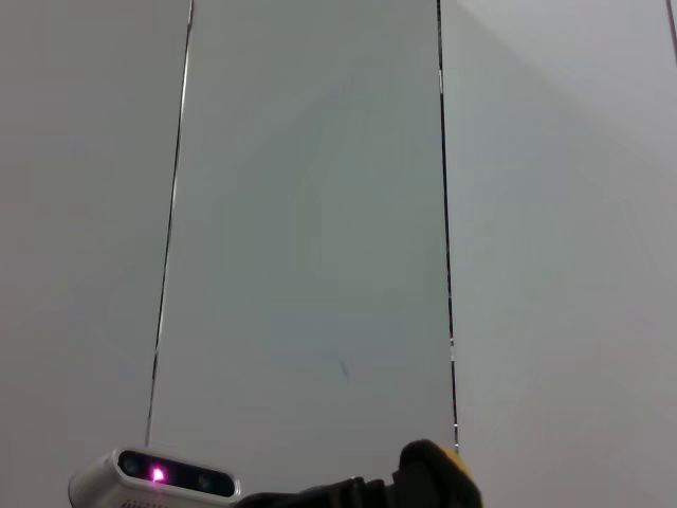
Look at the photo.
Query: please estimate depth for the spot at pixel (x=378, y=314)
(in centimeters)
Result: 79.8
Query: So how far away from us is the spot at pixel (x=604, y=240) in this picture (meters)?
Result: 0.628
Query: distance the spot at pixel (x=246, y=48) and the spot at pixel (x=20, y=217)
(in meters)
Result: 0.339
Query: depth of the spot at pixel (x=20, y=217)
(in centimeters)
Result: 70.5
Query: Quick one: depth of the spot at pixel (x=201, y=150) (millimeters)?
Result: 783
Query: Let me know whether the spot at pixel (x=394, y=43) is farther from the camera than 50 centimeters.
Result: Yes
